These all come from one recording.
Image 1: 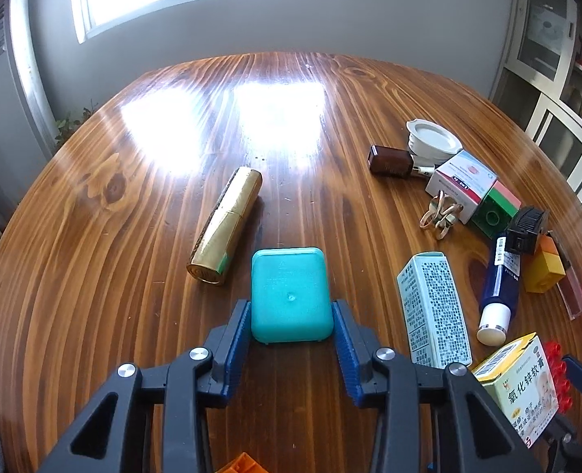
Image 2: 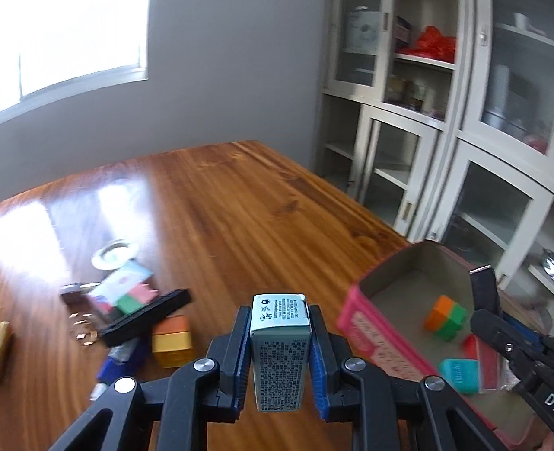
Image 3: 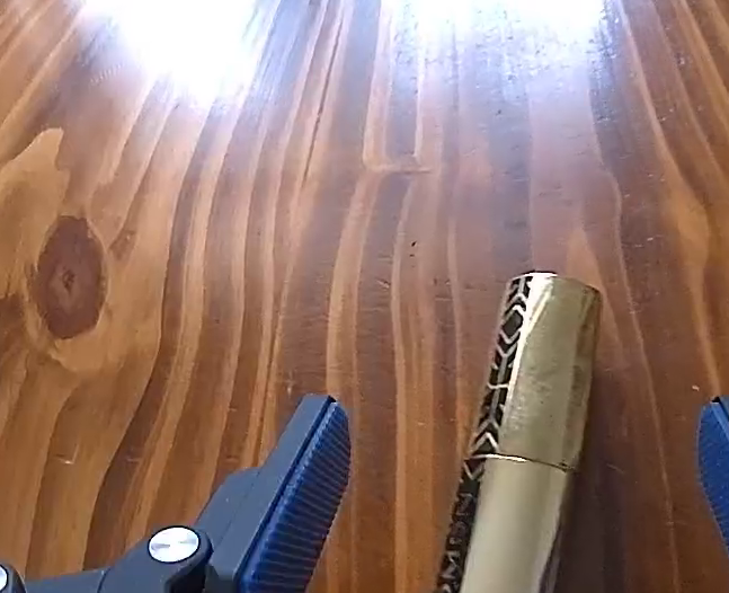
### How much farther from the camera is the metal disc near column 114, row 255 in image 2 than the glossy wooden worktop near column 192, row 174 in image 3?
99mm

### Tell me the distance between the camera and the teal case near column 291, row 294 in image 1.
116mm

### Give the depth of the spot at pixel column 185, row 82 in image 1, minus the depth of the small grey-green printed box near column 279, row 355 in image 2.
285mm

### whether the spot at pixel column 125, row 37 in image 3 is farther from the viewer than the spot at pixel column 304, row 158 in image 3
yes

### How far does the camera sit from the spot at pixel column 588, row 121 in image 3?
198mm

